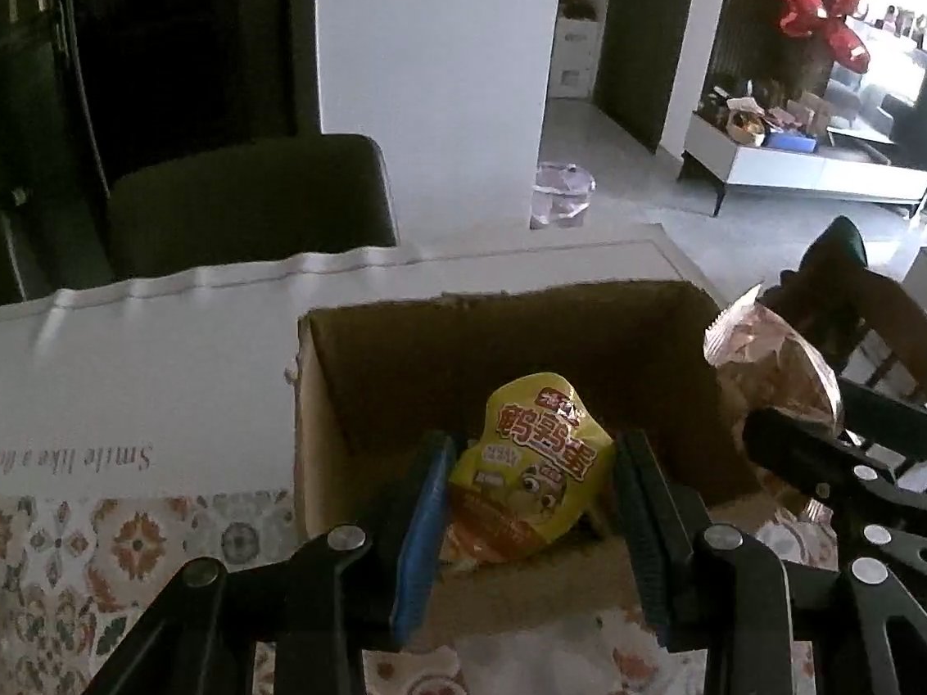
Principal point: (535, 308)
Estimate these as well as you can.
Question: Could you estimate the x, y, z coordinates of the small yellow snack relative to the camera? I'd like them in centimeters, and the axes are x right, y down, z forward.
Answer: (0.2, 3.3, 11.3)

